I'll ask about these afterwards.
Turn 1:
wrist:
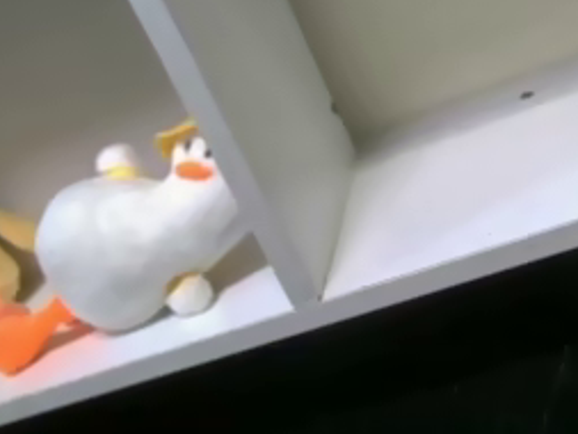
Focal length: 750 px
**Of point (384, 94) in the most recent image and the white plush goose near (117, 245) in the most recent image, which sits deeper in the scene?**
Point (384, 94) in the most recent image

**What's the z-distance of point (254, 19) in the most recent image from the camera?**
378 mm

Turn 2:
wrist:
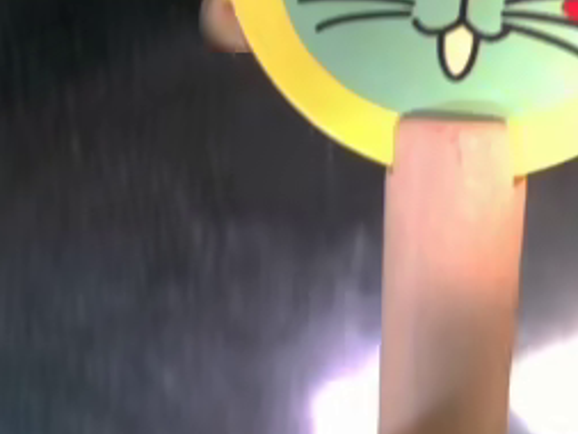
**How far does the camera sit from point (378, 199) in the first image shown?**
391 mm

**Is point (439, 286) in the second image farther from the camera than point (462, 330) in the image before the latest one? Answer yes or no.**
No

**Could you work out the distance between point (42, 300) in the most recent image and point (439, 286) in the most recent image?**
248 mm

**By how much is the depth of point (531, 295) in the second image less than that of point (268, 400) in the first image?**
169 mm

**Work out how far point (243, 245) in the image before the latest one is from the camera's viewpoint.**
387 mm

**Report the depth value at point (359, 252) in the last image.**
277 mm

